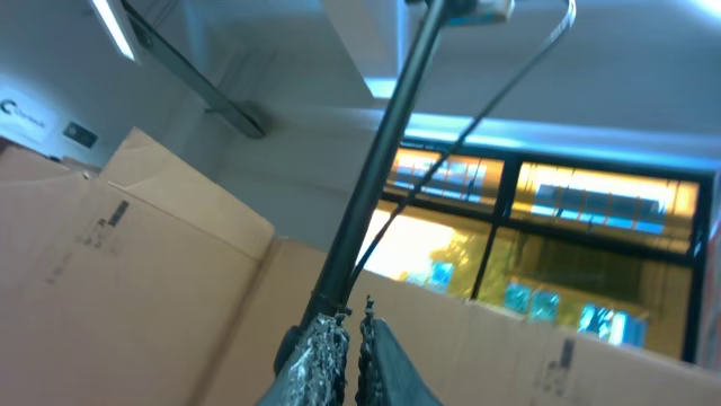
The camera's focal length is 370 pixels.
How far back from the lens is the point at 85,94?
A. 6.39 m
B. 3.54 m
B. 3.54 m
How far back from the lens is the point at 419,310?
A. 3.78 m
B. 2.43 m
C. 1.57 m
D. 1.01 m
D. 1.01 m
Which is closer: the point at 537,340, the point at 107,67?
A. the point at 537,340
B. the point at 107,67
A. the point at 537,340
